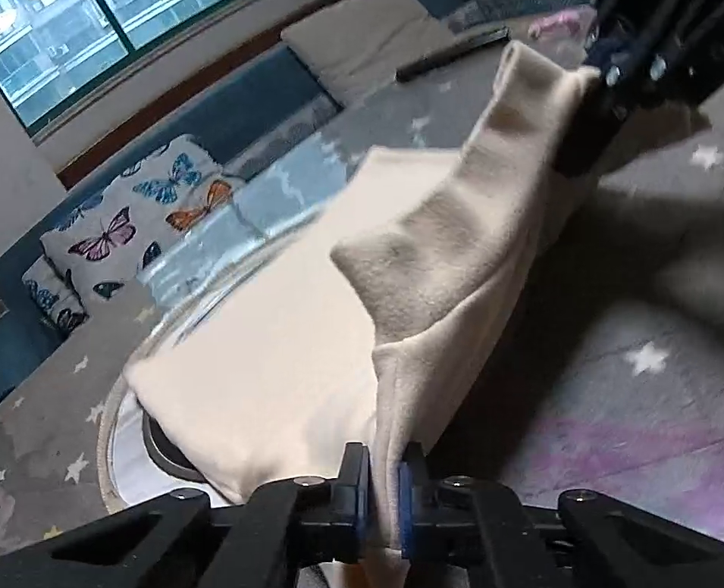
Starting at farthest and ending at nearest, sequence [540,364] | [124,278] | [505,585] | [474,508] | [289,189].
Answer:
[124,278], [289,189], [540,364], [474,508], [505,585]

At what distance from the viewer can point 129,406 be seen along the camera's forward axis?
38.0cm

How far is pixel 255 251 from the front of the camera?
1.576 ft

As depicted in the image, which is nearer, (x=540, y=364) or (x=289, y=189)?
(x=540, y=364)

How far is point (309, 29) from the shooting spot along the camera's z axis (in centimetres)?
198.3

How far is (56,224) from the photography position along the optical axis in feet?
5.365

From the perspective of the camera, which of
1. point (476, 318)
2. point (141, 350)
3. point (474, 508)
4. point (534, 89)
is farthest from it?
point (141, 350)

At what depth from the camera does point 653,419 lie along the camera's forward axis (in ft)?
0.565

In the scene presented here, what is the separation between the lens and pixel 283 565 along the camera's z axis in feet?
0.243

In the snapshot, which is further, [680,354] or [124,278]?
[124,278]

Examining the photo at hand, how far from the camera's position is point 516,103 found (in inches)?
7.23

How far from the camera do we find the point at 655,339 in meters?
0.198

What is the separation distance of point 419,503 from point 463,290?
6.6 centimetres

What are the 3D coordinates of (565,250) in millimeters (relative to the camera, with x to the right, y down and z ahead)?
(102, -22, 270)

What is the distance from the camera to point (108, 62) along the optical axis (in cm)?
239.0

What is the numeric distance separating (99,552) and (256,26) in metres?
2.847

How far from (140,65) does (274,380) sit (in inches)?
96.95

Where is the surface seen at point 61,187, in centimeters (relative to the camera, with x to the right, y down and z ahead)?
(-109.8, -39.7, 182.9)

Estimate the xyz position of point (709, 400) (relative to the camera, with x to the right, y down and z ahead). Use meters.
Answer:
(0.119, 0.035, 0.165)

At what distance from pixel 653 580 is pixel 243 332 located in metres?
0.321

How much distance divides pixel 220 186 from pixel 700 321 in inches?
60.98

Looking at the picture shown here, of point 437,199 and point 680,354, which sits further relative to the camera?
point 680,354

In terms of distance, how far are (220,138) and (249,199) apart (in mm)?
1388
